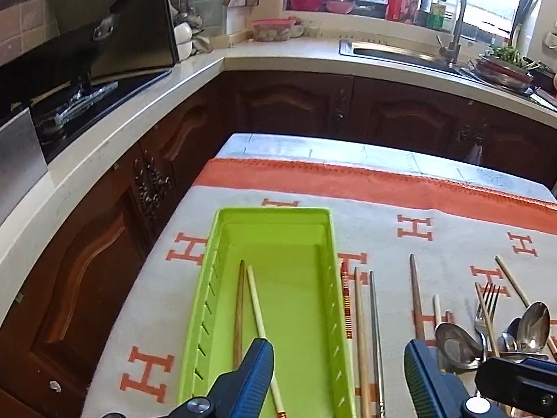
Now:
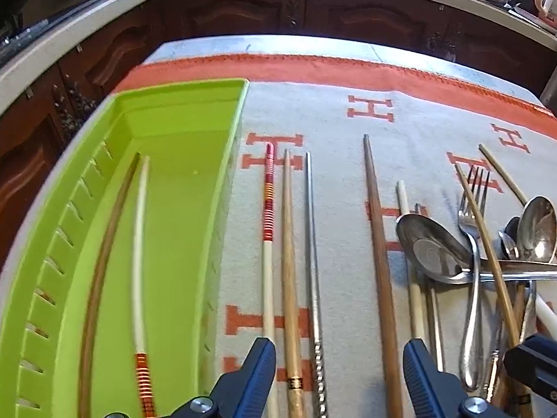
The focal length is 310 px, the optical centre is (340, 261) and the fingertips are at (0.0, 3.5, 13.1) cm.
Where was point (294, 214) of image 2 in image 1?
[364, 319]
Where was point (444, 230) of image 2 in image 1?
[464, 331]
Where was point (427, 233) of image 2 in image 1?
[453, 334]
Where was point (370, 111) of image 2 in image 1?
[414, 231]
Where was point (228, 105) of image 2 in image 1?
[311, 227]
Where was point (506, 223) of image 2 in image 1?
[510, 323]
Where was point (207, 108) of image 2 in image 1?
[295, 228]
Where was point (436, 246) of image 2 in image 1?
[458, 344]
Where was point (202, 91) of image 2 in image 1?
[291, 215]
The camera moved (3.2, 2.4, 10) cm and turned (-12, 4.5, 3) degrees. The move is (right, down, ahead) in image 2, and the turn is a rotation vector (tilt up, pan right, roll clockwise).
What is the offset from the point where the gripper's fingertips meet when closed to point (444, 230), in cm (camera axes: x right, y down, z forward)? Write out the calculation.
Same point in image 1: (464, 331)
Lens distortion: too large to triangulate
Depth by eye ≈ 19.4 cm
Right of the camera ≈ 6.8 cm
Down from the camera ≈ -2.0 cm
Offset = (right, down, depth) - fingertips = (6.8, -2.0, 19.4) - (0.0, 3.5, 13.1) = (6.8, -5.5, 6.3) cm
Between the fingers? no
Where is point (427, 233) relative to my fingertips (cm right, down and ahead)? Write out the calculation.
Same point in image 1: (453, 334)
Lens distortion: too large to triangulate
Depth by eye ≈ 18.8 cm
Right of the camera ≈ 5.5 cm
Down from the camera ≈ -1.7 cm
Offset = (right, down, depth) - fingertips = (5.5, -1.7, 18.8) - (0.0, 3.5, 13.1) = (5.5, -5.2, 5.7) cm
Between the fingers? no
